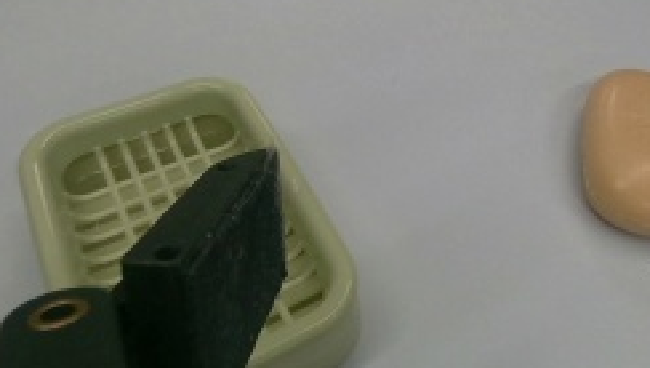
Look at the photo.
**Question:** How far is the dish at 99,158 from me, looking through this camera? (in cm) No need to be exact. Format: JSON
**Answer:** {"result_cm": 23}

**Question:** i need the depth for the soap at 627,134
(in cm) No need to be exact. Format: JSON
**Answer:** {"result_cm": 23}

**Question:** How much distance separates the camera from the point at 1,102? (in cm) No need to be exact. Format: JSON
**Answer:** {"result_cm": 28}

**Question:** Tell me which of the point at 33,294 and the point at 305,113 sits nearer to the lens. Format: JSON
**Answer:** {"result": "point at 33,294"}

